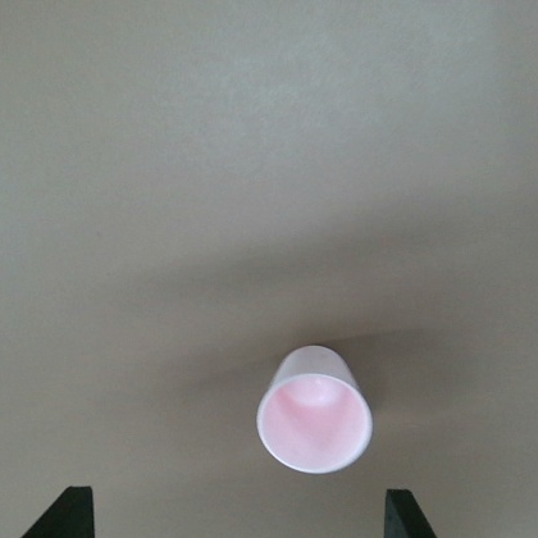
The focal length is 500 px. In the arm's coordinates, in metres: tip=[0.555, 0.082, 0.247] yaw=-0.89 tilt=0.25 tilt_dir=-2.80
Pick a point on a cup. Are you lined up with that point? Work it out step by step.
Cup: at (314, 410)
Going straight down, the gripper lands at: (285, 293)
Gap right in the image ~ 0.024 m
Gap up in the image ~ -0.098 m
Image right, in the arm's axes = (cos(yaw), sin(yaw)) = (cos(-0.89), sin(-0.89)) = (0.629, -0.777)
Image up, in the arm's axes = (-sin(yaw), cos(yaw)) = (0.777, 0.629)
Move = gap right * image right + gap up * image up = 0.024 * (0.629, -0.777) + (-0.098) * (0.777, 0.629) = (-0.061, -0.080) m
Target = tip + move = (0.555, 0.082) + (-0.061, -0.080) = (0.494, 0.002) m
Length of the move = sqrt((-0.061)**2 + (-0.080)**2) = 0.101 m
Lined up (within 0.02 m)? 0.101 >= 0.02, so no
